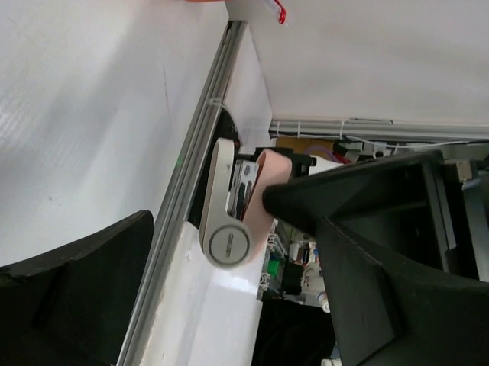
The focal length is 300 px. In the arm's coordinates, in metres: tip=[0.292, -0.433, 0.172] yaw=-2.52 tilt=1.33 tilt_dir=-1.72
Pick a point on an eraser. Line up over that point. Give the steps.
Eraser: pixel (229, 233)
Spot straight below the gripper: (19, 200)
Offset right in the picture ≈ 0.012 m
Offset up in the picture ≈ -0.011 m
Picture right, in the arm's axes = (cos(yaw), sin(yaw)) = (cos(-2.52), sin(-2.52)) = (-0.813, -0.582)
Picture up, in the arm's axes = (-sin(yaw), cos(yaw)) = (0.582, -0.813)
Move = offset right × picture right + offset up × picture up = 0.012 × (-0.813, -0.582) + (-0.011) × (0.582, -0.813) = (-0.016, 0.002) m
Target = tip + move = (0.292, -0.433) + (-0.016, 0.002) = (0.276, -0.431) m
Distance to move = √((-0.016)² + 0.002²) = 0.016 m
Lined up already (within 0.02 m)? 0.016 < 0.02, so yes
